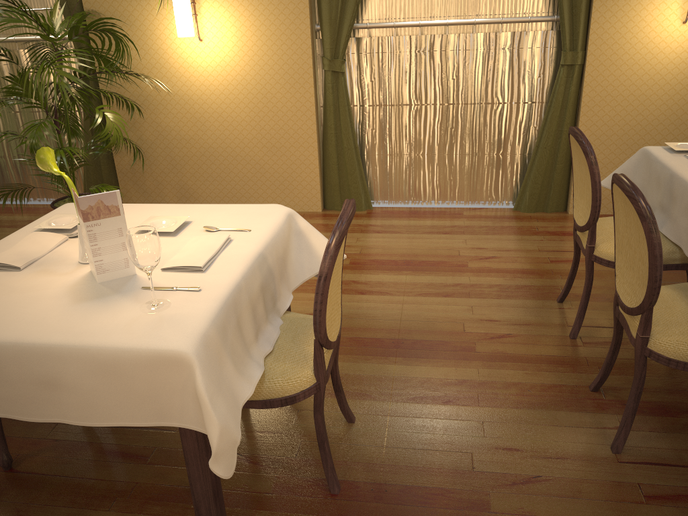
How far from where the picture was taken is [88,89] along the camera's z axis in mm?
4279

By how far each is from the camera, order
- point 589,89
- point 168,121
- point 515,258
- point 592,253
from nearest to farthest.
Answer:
point 592,253 < point 515,258 < point 589,89 < point 168,121

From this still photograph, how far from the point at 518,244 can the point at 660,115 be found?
132 cm

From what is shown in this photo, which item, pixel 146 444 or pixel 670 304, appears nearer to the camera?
pixel 670 304

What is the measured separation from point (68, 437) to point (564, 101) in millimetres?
3594

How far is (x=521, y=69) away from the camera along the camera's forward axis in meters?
4.17

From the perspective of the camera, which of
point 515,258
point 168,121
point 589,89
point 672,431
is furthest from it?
point 168,121

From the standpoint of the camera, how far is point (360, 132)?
4.52 metres

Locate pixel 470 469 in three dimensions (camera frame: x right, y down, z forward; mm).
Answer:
(439, 736, 2067)

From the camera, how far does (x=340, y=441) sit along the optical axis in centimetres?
223

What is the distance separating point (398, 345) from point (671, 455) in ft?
3.89

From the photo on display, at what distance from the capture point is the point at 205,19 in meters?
4.18

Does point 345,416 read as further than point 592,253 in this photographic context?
No

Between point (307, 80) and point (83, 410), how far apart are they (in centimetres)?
319

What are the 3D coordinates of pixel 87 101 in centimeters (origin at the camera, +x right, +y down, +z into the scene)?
(-183, -112, 427)

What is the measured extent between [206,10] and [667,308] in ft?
11.5

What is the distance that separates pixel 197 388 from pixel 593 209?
1.88m

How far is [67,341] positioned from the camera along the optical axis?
1507 millimetres

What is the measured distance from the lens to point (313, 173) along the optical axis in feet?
14.8

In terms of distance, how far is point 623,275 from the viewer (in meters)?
2.10

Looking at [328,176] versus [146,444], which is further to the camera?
[328,176]

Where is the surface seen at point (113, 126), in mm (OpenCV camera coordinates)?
(-1544, -879, 3985)

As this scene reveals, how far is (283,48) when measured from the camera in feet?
13.7
